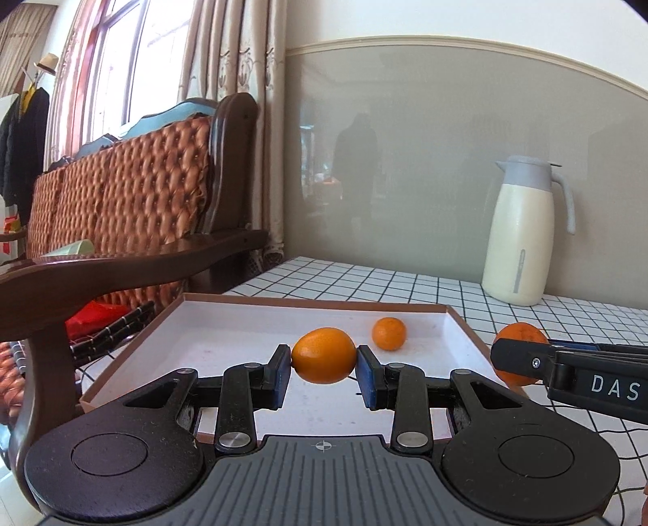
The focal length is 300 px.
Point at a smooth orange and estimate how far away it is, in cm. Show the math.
Location: (325, 353)
Edges: (324, 327), (324, 383)
Apparent span = 383 - 327 = 56 px
True span: about 2.7 cm
Depth = focal length * true span / apparent span = 300 * 2.7 / 56 = 14.5 cm
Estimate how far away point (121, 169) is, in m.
0.704
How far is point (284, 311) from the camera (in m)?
0.349
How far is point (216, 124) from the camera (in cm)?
56.7
